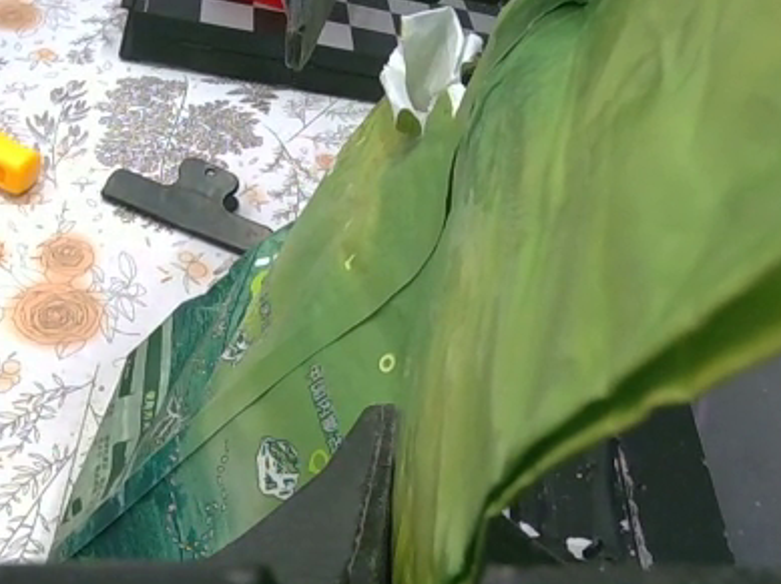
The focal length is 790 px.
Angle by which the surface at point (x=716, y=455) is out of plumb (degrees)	90
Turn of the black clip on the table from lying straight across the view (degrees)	17
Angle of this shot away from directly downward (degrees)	47
